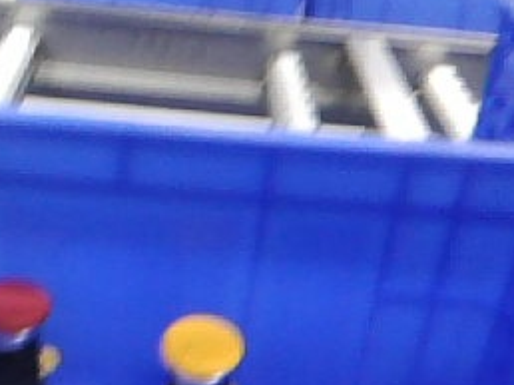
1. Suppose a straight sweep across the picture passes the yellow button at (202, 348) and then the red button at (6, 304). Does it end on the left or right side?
left
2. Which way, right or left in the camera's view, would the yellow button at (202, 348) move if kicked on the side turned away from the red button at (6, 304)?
left
